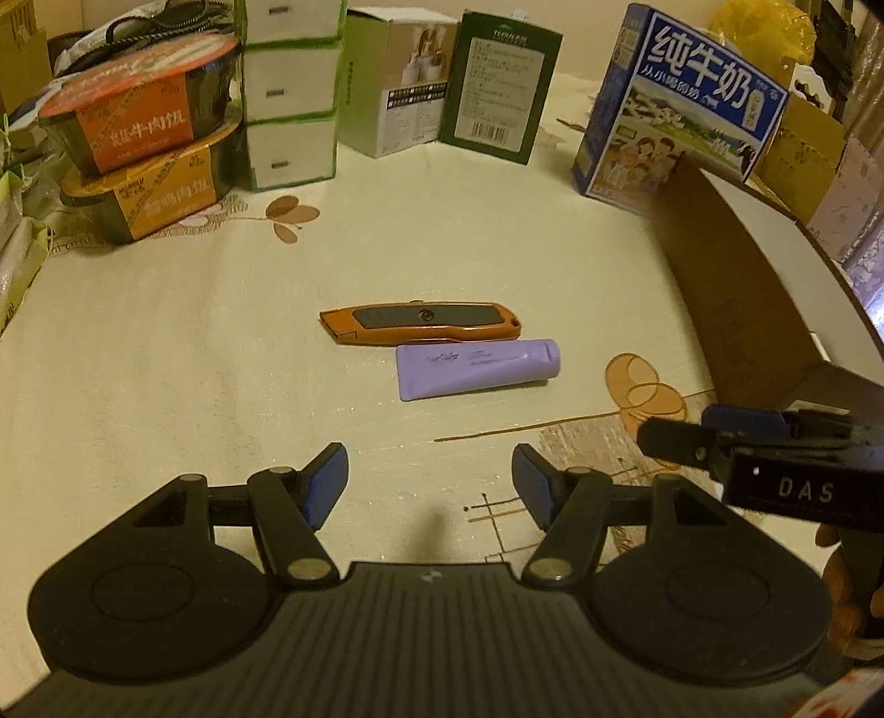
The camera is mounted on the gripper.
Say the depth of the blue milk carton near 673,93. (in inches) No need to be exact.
14in
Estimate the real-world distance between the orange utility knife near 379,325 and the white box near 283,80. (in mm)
264mm
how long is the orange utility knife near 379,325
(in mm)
139mm
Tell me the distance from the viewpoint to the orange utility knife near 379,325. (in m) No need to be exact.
0.29m
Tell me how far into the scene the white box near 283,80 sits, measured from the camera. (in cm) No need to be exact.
32cm
